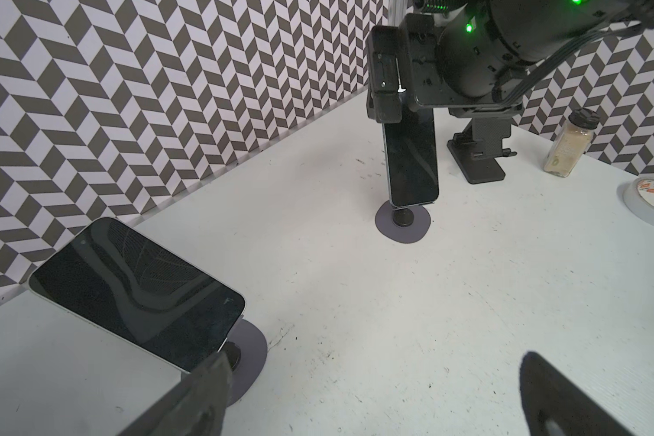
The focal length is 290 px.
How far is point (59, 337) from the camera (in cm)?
33.2
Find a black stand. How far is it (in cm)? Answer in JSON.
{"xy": [486, 142], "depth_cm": 48.0}
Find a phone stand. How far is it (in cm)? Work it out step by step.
Location: (402, 224)
Opposite edges: (375, 219), (429, 226)
Apparent span = sqrt((429 - 375)^2 + (226 - 219)^2) = 54 px
Real span ≈ 8.2 cm
Distance from the camera = focal length * real span / apparent span = 290 * 8.2 / 54 = 44.0 cm
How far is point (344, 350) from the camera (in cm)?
32.8
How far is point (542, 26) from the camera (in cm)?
14.9
